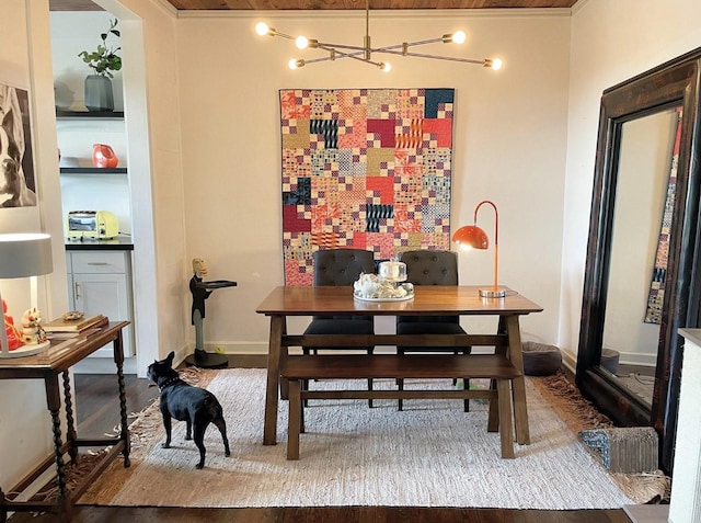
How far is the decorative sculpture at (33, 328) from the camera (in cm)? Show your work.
Edges: (28, 309), (37, 344)
Physical size: about 14.3 cm
Size in the image = sqrt((37 - 28)^2 + (344 - 309)^2) = 36 px
Focal length: about 550 px
Depth = focal length * physical size / size in the image = 550 * 14.3 / 36 = 218.5 cm
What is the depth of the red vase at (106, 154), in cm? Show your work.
Edges: (92, 159), (118, 159)
Physical size: about 19.8 cm
Size in the image = 118 - 92 = 26 px
Depth = focal length * physical size / size in the image = 550 * 19.8 / 26 = 418.8 cm
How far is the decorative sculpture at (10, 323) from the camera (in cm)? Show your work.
Edges: (3, 299), (13, 350)
Physical size: about 20.1 cm
Size in the image = sqrt((13 - 3)^2 + (350 - 299)^2) = 52 px
Depth = focal length * physical size / size in the image = 550 * 20.1 / 52 = 212.6 cm
